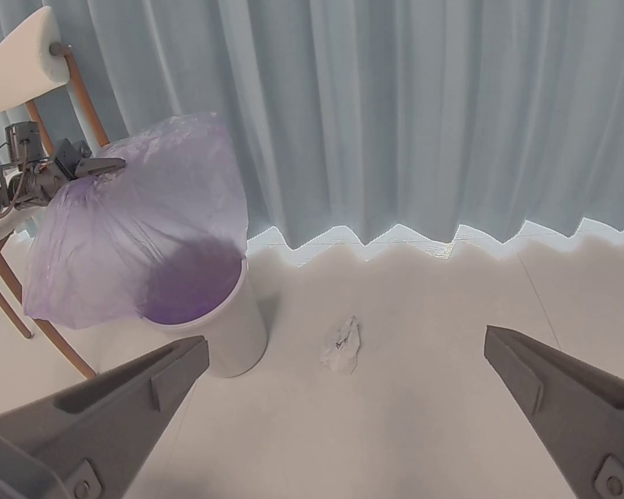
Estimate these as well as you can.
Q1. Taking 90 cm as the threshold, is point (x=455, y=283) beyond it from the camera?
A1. no

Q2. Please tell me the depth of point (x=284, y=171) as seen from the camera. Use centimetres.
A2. 74 cm

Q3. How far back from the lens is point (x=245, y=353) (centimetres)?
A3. 63 cm

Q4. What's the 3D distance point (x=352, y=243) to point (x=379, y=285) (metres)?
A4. 0.18 m

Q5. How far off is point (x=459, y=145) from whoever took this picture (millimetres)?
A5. 594 mm

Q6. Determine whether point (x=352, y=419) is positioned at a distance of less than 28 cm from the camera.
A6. no

